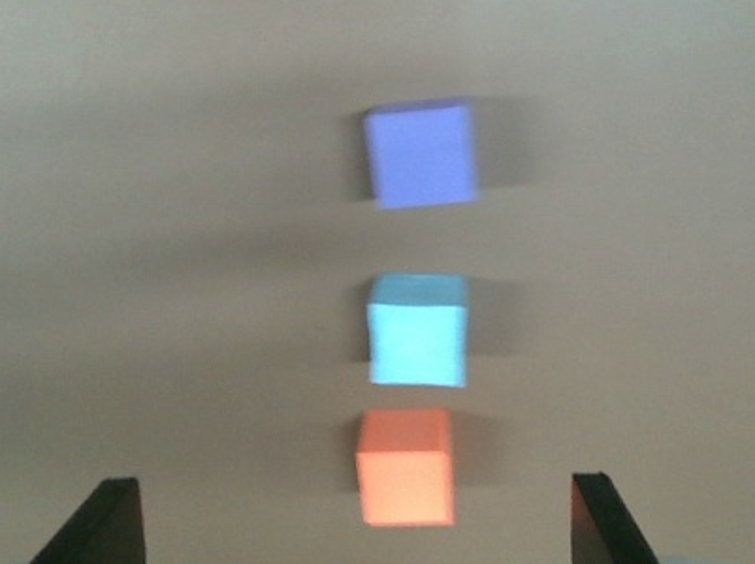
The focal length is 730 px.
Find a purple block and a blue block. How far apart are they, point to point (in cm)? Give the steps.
Purple block: at (420, 155), depth: about 45.1 cm
Blue block: at (420, 331), depth: about 50.1 cm
Gap across the image: about 11.7 cm
Depth gap = 50.1 - 45.1 = 5.0 cm
Straight-line distance = sqrt(gap across the image^2 + depth gap^2) = sqrt(11.7^2 + 5.0^2) = 12.7 cm
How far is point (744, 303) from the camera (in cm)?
53.0
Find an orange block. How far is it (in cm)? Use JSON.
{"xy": [405, 469], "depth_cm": 52.5}
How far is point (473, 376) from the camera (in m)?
0.564
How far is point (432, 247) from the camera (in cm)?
53.6
